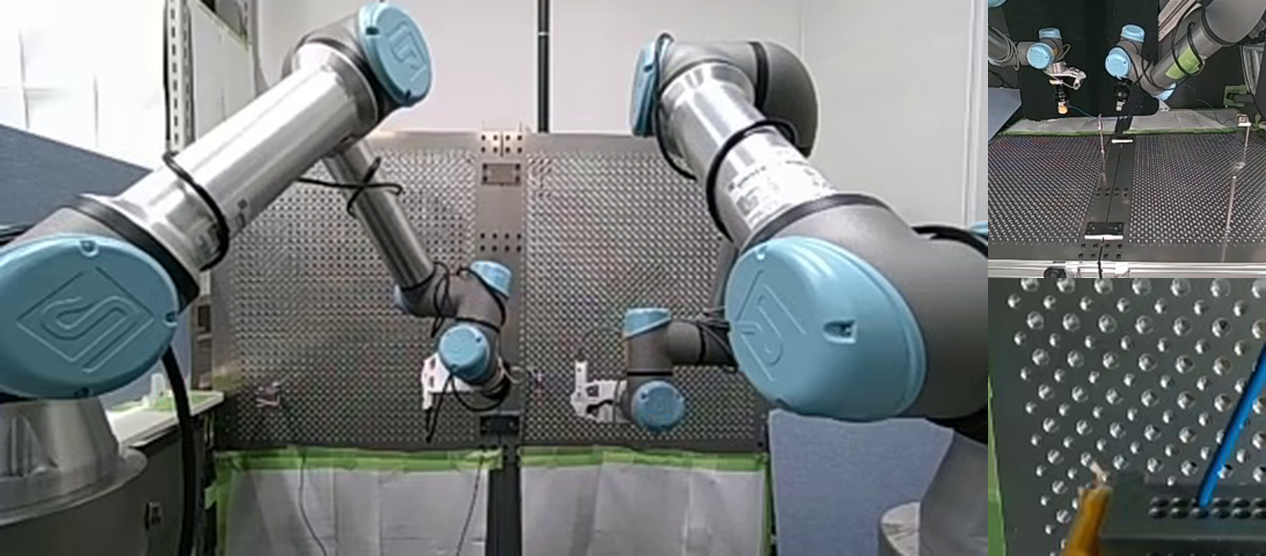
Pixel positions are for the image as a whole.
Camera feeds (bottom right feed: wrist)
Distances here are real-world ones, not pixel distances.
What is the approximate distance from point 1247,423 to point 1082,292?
0.353ft

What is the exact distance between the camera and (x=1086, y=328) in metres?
0.352

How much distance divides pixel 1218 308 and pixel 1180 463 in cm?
9.1

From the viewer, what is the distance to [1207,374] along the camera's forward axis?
340 mm

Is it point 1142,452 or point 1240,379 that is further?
point 1142,452

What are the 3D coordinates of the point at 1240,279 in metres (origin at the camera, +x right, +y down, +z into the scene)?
(0.054, -0.066, 0.314)

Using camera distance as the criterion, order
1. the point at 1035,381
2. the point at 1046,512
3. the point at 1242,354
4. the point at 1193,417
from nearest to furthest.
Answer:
the point at 1242,354 < the point at 1193,417 < the point at 1035,381 < the point at 1046,512

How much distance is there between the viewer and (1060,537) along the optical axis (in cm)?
41.7

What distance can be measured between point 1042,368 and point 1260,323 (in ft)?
0.401

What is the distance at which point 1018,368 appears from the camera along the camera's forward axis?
376mm

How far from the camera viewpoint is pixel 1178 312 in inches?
13.05

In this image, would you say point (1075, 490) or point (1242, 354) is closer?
point (1242, 354)

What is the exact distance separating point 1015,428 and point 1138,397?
0.079 metres

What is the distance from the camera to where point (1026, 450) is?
398 millimetres

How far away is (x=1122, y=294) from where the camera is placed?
0.338m

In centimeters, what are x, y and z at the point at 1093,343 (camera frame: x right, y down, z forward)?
(-1.7, -3.9, 35.7)

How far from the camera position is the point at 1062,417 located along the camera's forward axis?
0.380m
